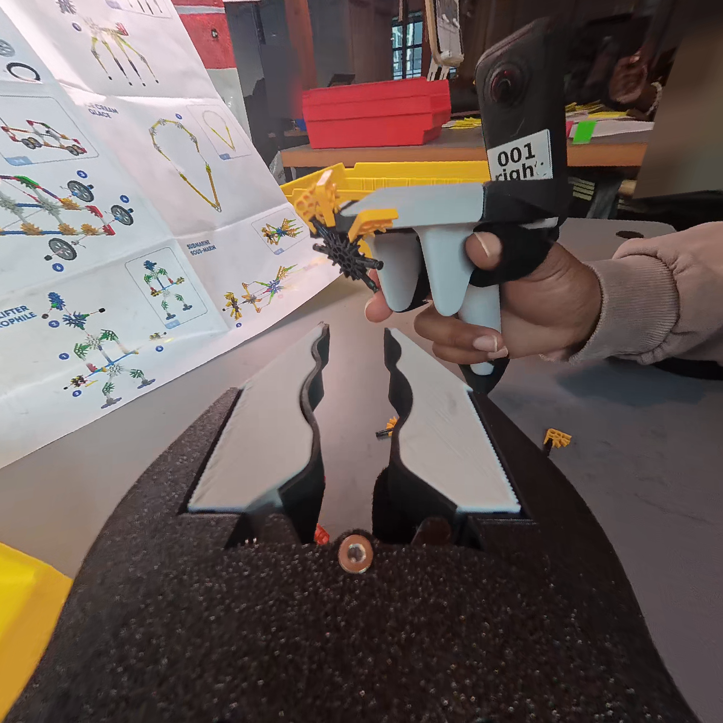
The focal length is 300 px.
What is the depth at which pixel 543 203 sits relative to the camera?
5.59 inches

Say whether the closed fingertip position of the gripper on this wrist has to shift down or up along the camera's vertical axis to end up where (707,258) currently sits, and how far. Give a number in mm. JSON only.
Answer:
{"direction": "up", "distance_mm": 51}

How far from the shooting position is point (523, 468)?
2.82 inches

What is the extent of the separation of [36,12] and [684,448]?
62.7cm

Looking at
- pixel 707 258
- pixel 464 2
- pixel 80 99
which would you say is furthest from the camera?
pixel 464 2

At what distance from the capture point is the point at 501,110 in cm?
18.8

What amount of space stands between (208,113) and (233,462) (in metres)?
0.477

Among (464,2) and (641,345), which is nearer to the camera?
(641,345)

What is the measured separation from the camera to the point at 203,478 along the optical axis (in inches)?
2.70

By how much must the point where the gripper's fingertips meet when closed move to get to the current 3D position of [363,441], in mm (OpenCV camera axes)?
(2, 75, 76)

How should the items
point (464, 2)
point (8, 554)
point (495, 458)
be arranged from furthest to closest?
point (464, 2) > point (8, 554) > point (495, 458)

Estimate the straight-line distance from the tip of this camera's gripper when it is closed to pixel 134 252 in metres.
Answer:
0.275

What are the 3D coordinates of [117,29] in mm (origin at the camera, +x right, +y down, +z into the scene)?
(-254, -345, 315)

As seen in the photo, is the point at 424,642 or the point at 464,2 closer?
the point at 424,642

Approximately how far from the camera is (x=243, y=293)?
373mm

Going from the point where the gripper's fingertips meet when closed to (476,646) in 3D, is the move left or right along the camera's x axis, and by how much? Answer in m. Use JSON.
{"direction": "right", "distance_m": 0.016}

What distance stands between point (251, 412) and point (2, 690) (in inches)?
6.17

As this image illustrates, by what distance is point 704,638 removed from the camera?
0.136 metres

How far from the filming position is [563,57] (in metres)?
0.167

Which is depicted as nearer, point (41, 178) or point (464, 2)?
point (41, 178)

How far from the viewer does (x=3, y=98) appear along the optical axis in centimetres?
23.9

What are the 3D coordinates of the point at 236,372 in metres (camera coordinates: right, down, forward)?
(-0.124, 0.011, 0.301)

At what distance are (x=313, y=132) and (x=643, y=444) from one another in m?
0.805

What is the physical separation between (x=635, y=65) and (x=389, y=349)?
57.27 inches

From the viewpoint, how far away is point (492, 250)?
143mm

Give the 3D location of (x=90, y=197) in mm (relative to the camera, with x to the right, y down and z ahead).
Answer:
(-240, -145, 268)

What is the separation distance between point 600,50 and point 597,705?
4973 mm
